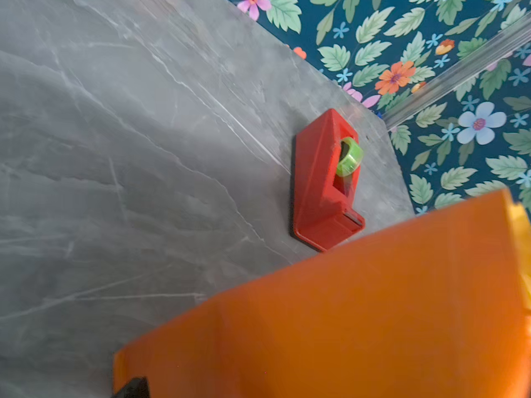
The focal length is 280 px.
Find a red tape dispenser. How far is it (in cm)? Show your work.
Position in the image: (327, 157)
Edges: (293, 180), (357, 180)
Span in pixels = 357 - 293 = 64 px
Real span ≈ 7.8 cm
Depth = focal length * real span / span in pixels = 280 * 7.8 / 64 = 34.1 cm
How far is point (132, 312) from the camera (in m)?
0.183
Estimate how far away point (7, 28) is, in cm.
18.9
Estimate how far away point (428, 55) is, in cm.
58.7
